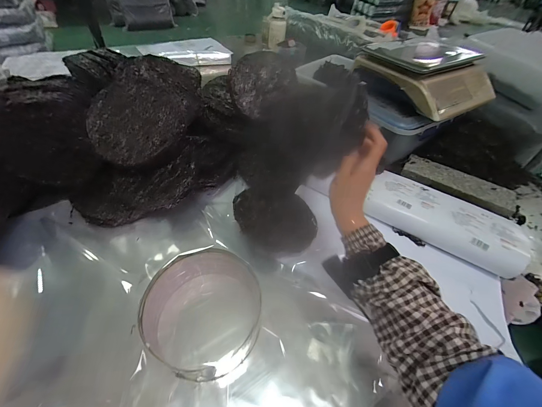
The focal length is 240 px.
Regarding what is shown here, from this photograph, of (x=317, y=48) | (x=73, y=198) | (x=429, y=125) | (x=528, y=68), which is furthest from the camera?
(x=317, y=48)

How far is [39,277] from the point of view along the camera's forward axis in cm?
46.4

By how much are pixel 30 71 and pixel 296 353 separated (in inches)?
61.70

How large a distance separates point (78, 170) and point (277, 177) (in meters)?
0.515

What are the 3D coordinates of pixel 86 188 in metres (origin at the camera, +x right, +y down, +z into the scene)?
(-0.457, -0.037, 0.606)

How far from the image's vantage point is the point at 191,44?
4.639ft

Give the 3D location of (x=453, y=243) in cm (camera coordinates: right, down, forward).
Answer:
(41.8, 9.0, 55.8)

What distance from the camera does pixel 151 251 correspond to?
0.549 metres

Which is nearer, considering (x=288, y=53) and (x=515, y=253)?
(x=515, y=253)

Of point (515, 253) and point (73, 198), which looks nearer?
point (515, 253)

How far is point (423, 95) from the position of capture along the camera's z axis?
0.661m

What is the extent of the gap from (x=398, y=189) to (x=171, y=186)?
1.875ft

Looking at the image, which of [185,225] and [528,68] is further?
[528,68]

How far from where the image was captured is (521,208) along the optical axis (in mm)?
735

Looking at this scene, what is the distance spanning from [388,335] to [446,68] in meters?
0.755

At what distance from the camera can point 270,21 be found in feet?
4.798

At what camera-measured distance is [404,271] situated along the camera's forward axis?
0.314 meters

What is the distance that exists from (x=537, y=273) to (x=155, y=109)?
3.227 ft

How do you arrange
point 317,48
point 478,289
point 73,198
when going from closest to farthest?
point 478,289 → point 73,198 → point 317,48

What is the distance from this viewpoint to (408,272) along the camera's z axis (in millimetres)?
313

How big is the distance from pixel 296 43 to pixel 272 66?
0.892 metres

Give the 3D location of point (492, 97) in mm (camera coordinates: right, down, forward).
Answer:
(692, -333, 764)

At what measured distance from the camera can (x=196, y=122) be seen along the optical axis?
2.357 ft
